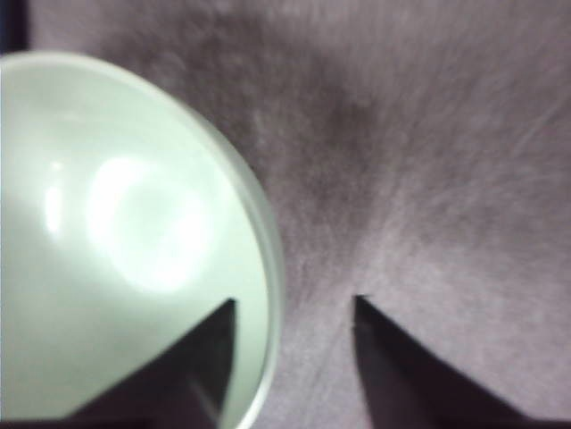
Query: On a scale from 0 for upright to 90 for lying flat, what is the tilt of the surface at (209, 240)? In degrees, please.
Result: 80°
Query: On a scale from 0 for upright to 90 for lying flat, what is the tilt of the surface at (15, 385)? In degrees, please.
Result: 23°
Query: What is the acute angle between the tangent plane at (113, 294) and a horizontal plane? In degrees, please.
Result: 32°
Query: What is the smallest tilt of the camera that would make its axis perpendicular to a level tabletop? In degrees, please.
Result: 19°
